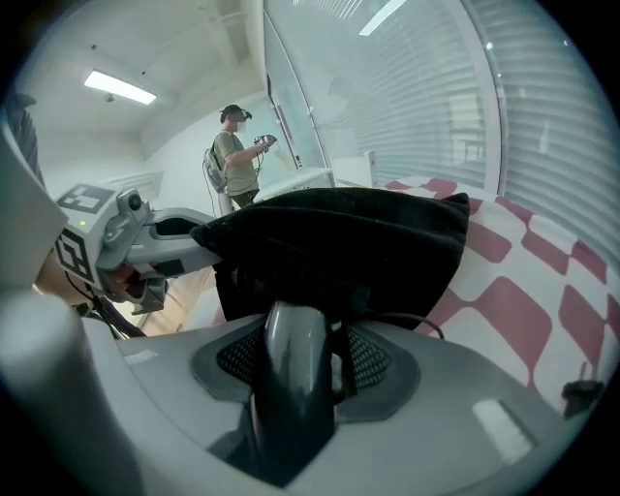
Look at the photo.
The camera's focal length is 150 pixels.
Input: From where the camera stands, is pixel x=375, y=149 or pixel x=196, y=149 closer?
Output: pixel x=375, y=149
Input: How much distance separates the camera from pixel x=214, y=135? I need it in m. No need to be exact. Digits only.
Output: 2.1
Input: I need to know: is pixel x=268, y=158 nearer the camera than pixel x=202, y=258 is? (Y/N)
Output: N
